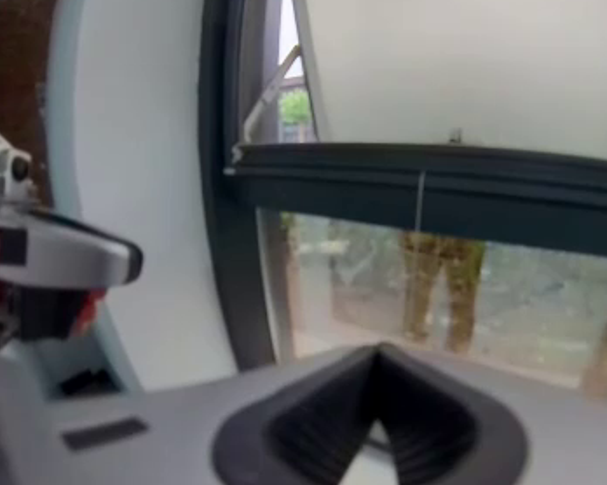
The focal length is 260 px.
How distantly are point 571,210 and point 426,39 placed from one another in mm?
490

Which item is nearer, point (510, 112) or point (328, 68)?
point (510, 112)

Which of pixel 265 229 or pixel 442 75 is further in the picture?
pixel 265 229

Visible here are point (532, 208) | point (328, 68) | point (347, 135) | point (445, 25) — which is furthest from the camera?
point (347, 135)

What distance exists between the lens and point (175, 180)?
53.7 cm

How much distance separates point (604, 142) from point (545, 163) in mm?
388

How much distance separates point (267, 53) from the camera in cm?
58.8

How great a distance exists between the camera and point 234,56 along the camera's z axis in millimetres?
472

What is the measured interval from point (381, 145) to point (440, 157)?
0.089 m

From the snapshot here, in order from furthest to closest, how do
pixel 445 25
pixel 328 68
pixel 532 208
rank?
pixel 328 68 > pixel 445 25 > pixel 532 208

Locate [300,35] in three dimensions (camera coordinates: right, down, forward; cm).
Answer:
(-3.5, -53.3, 58.1)

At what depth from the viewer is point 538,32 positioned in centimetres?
29.2

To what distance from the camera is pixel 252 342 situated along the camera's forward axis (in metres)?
0.755

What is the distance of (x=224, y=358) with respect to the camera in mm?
724

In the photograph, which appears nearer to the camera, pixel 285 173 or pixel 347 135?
pixel 285 173

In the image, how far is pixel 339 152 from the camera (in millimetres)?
393

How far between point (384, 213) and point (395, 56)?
43.1cm

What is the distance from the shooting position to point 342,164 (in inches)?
15.73

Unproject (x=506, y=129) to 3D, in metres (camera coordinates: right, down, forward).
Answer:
(0.454, -0.259, 0.449)

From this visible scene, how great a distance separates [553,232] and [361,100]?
572 millimetres

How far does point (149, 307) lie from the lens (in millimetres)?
534

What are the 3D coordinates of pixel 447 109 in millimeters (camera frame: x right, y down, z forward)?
(329, -320, 511)

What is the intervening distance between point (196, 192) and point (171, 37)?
324mm
